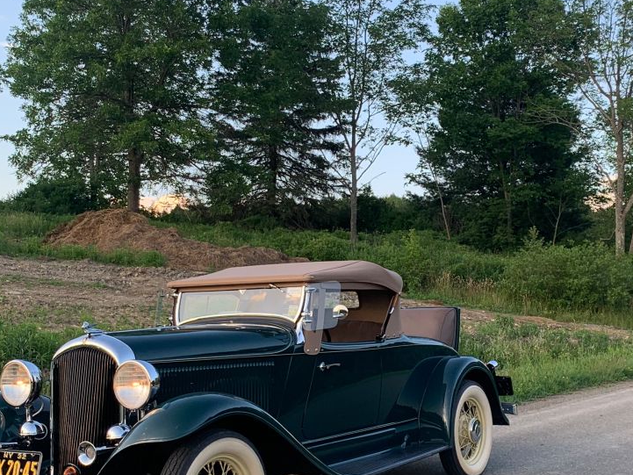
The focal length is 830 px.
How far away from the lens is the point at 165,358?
472 centimetres

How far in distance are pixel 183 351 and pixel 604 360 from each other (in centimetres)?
1210

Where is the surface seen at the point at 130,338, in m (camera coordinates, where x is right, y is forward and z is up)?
(-1.06, 4.91, -0.59)

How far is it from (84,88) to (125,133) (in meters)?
2.85

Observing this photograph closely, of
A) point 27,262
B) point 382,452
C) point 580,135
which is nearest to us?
point 382,452

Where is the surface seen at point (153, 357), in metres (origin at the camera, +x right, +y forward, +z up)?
(-0.89, 4.69, -0.67)

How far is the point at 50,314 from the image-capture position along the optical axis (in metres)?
12.3

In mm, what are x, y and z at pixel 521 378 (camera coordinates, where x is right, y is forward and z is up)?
(3092, 12162, -2134)

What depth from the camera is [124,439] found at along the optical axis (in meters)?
4.27

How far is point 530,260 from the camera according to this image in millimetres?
29363

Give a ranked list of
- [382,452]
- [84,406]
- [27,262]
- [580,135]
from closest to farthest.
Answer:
[84,406]
[382,452]
[27,262]
[580,135]

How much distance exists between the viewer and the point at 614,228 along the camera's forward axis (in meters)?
42.2

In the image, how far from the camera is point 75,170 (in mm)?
34479

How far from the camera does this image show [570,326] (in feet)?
74.5

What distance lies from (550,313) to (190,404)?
78.0 ft

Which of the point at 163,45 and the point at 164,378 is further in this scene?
the point at 163,45

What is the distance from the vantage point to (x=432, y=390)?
6.45m

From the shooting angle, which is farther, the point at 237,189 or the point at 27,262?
the point at 237,189

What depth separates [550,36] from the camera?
38464 mm

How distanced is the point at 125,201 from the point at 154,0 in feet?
27.4

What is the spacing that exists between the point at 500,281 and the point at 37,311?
20.2m

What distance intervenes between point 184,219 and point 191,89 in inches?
234

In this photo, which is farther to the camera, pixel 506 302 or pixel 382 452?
pixel 506 302
